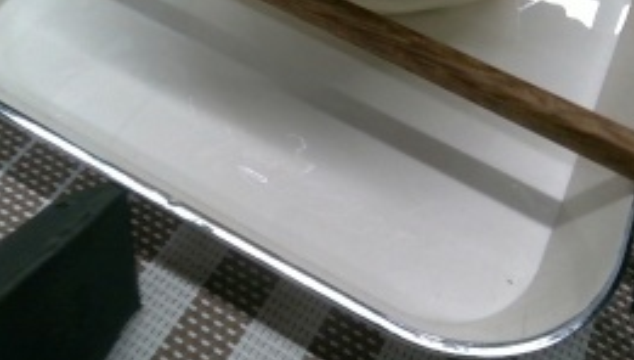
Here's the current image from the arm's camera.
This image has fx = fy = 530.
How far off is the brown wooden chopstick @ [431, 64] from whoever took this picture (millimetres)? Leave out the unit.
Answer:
96
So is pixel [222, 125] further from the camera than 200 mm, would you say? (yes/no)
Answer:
no
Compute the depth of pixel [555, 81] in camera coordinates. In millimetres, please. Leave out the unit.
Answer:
124
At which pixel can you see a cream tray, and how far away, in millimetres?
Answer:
[224, 149], 112 mm
